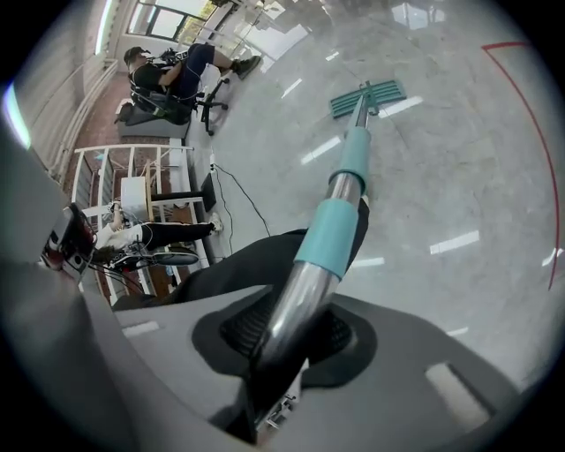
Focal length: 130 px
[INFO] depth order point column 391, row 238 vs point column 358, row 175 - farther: point column 391, row 238
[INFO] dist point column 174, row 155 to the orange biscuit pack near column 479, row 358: not found
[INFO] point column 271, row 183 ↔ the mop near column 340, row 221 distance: 78 centimeters
